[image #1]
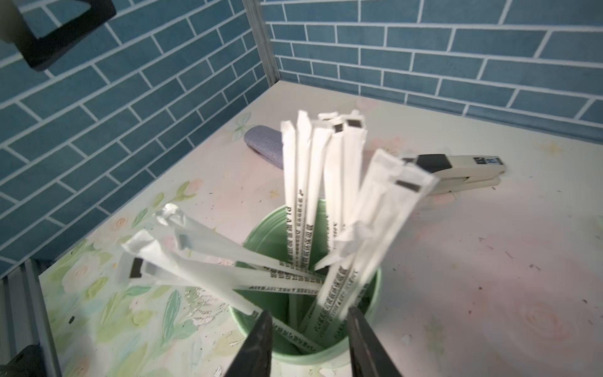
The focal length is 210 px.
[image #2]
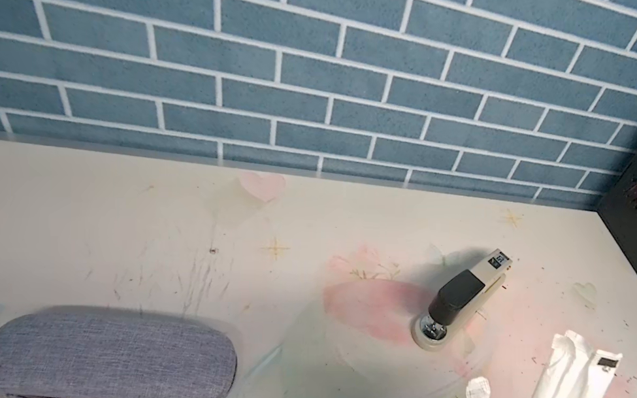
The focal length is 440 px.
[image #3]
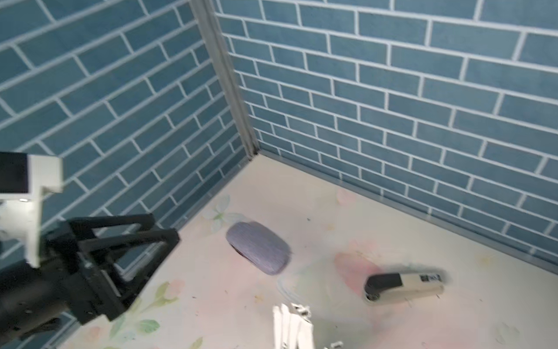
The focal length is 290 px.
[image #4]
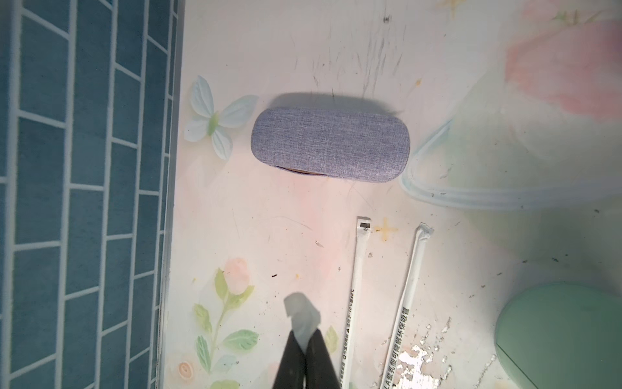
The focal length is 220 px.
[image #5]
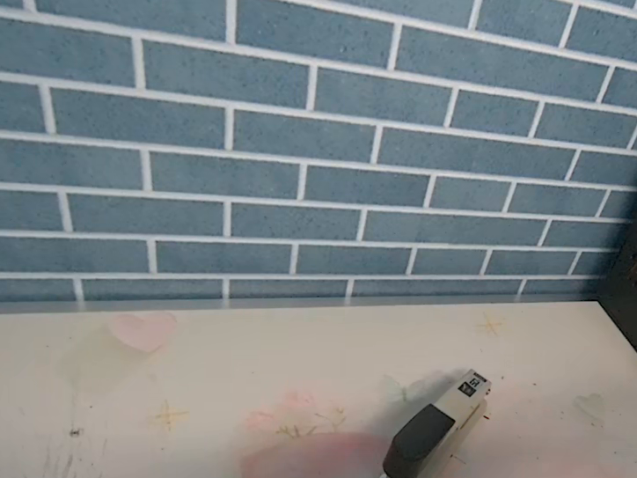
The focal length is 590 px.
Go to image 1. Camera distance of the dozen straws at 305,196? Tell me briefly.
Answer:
The depth of the dozen straws at 305,196 is 16.8 cm.
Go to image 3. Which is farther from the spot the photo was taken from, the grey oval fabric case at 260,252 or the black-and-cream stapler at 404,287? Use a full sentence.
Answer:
Between the grey oval fabric case at 260,252 and the black-and-cream stapler at 404,287, the one lying at greater depth is the grey oval fabric case.
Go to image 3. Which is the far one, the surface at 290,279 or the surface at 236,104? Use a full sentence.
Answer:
As for the surface at 290,279 and the surface at 236,104, the farther away is the surface at 236,104.
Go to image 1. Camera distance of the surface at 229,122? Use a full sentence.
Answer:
The range from the camera to the surface at 229,122 is 57.9 cm.
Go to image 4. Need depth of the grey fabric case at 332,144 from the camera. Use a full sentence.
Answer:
Judging by eye, the grey fabric case at 332,144 is 21.1 cm from the camera.
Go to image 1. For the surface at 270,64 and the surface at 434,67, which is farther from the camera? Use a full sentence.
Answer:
Ranking the surface at 270,64 and the surface at 434,67 by depth, the farther comes out as the surface at 270,64.
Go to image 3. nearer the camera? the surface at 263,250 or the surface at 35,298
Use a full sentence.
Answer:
The surface at 263,250 and the surface at 35,298 differ in depth, and the closer of them is the surface at 35,298.
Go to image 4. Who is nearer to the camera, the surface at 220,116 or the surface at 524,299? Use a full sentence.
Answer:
Weighing the surface at 220,116 against the surface at 524,299 for camera distance, the nearer is the surface at 524,299.
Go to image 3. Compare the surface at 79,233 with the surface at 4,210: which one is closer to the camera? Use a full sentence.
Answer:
In the comparison between the surface at 79,233 and the surface at 4,210, the closer to the camera is the surface at 4,210.
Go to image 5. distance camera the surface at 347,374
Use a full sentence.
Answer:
Looking through the camera, the surface at 347,374 is about 53.3 cm away.
